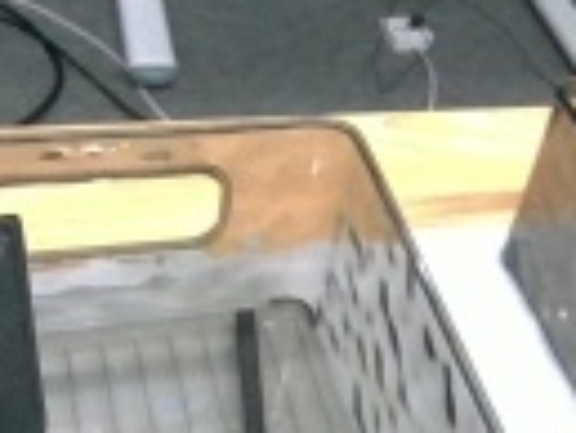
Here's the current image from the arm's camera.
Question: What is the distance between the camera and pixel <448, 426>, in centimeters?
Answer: 23.0

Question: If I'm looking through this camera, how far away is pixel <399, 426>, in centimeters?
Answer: 26.1

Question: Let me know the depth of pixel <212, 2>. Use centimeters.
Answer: 162.0

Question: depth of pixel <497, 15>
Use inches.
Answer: 67.2

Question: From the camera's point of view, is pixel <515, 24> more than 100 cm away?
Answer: yes

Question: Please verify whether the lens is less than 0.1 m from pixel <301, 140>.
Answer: no

